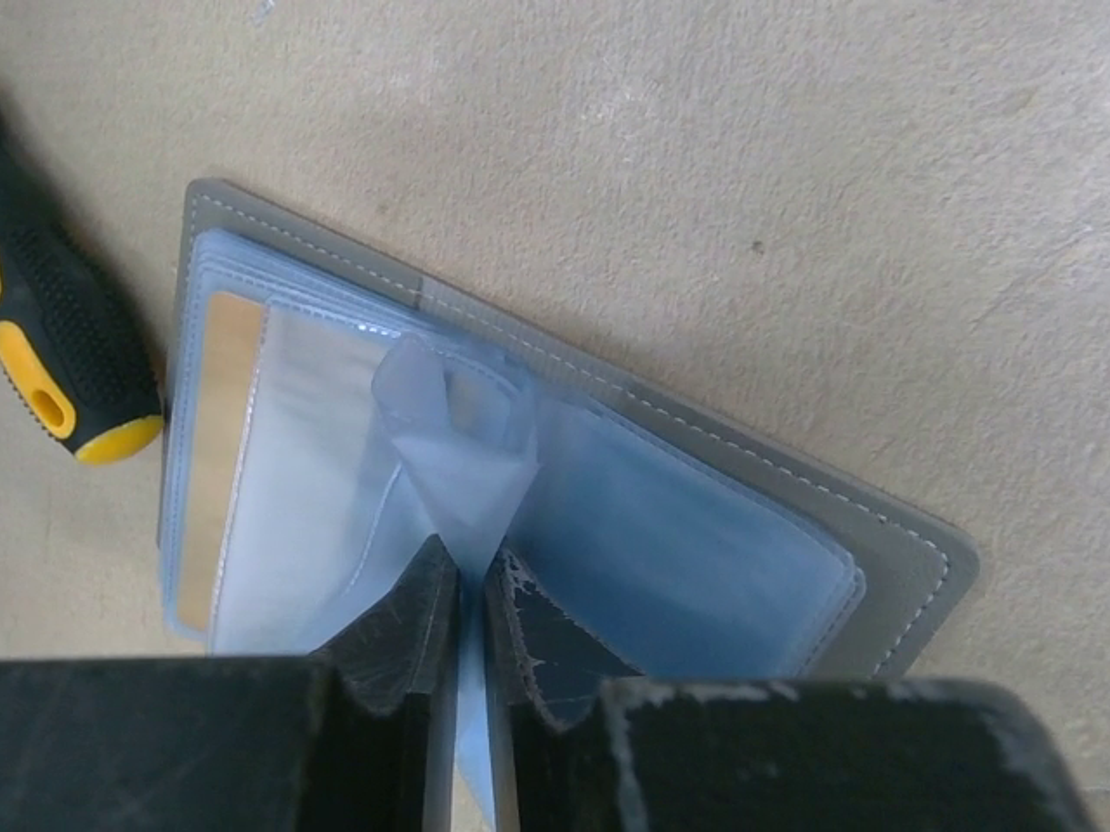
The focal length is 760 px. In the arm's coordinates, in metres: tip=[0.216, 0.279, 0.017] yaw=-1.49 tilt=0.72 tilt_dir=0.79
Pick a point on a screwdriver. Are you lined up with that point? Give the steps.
Screwdriver: pixel (61, 330)
Going straight down, the gripper lands at: (492, 544)
Error right in the picture ≈ -0.092 m
Error up in the picture ≈ 0.041 m
Picture right, in the arm's axes = (cos(yaw), sin(yaw)) = (cos(-1.49), sin(-1.49)) = (0.081, -0.997)
Picture up, in the arm's axes = (-sin(yaw), cos(yaw)) = (0.997, 0.081)
Move = error right × picture right + error up × picture up = -0.092 × (0.081, -0.997) + 0.041 × (0.997, 0.081) = (0.033, 0.095) m
New position = tip + move = (0.216, 0.279) + (0.033, 0.095) = (0.249, 0.374) m
Length of the move = √(0.033² + 0.095²) = 0.101 m
Lined up (within 0.02 m)? 0.101 ≥ 0.02, so no
